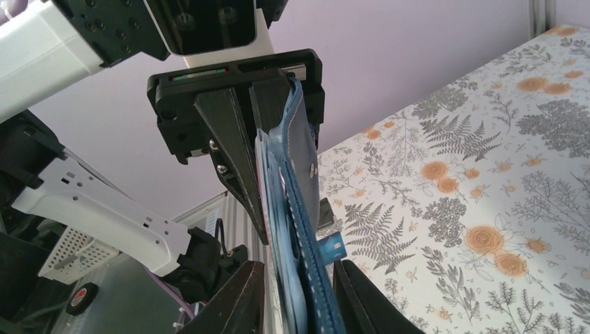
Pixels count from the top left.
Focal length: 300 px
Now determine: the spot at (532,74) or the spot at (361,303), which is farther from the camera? The spot at (532,74)
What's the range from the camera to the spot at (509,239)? Around 14.5 in
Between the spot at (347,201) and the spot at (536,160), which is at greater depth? The spot at (347,201)
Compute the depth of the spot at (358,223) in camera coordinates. Around 19.7 in
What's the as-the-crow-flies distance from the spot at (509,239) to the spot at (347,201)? Around 9.9 in
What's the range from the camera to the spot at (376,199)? Around 20.4 in
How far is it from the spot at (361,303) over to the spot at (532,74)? Around 25.8 in
